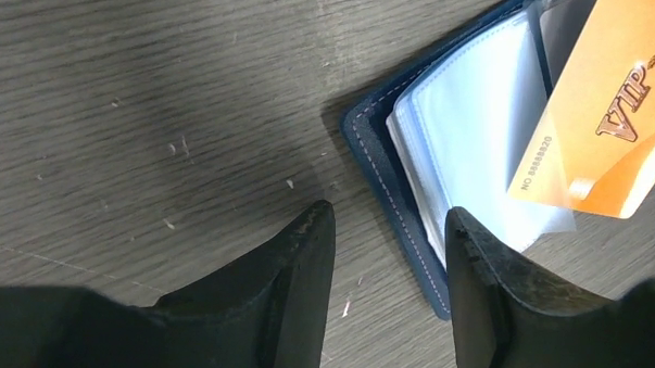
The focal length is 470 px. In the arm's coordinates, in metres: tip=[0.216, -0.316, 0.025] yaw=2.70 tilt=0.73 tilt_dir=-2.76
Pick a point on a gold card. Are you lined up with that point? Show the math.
Gold card: at (624, 113)
Going straight down, the gripper lands at: (379, 207)
Error right in the image ≈ 0.080 m
Error up in the image ≈ 0.027 m
Image right, in the arm's axes = (cos(yaw), sin(yaw)) = (cos(2.70), sin(2.70)) = (-0.904, 0.427)
Image up, in the arm's axes = (-sin(yaw), cos(yaw)) = (-0.427, -0.904)
Move = error right * image right + error up * image up = 0.080 * (-0.904, 0.427) + 0.027 * (-0.427, -0.904) = (-0.084, 0.010) m
Goal = tip + move = (0.216, -0.316) + (-0.084, 0.010) = (0.132, -0.306) m
Length of the move = sqrt((-0.084)^2 + 0.010^2) = 0.085 m
Lined up (within 0.02 m)? 0.085 >= 0.02, so no
